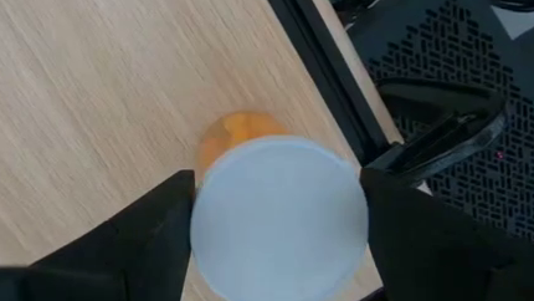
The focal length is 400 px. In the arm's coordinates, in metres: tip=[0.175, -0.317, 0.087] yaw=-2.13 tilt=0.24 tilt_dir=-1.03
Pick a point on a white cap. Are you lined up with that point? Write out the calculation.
White cap: pixel (278, 218)
Where the gripper would land: (275, 183)
Offset right in the image ~ -0.001 m
Offset up in the image ~ -0.004 m
Image right, in the arm's axes = (cos(yaw), sin(yaw)) = (cos(-2.13), sin(-2.13)) = (-0.531, -0.848)
Image up, in the arm's axes = (-sin(yaw), cos(yaw)) = (0.848, -0.531)
Move = offset right * image right + offset up * image up = -0.001 * (-0.531, -0.848) + (-0.004) * (0.848, -0.531) = (-0.003, 0.003) m
Target = tip + move = (0.175, -0.317) + (-0.003, 0.003) = (0.172, -0.314) m
Distance to move = sqrt((-0.003)**2 + 0.003**2) = 0.004 m
Lined up (within 0.02 m)? 0.004 < 0.02, so yes
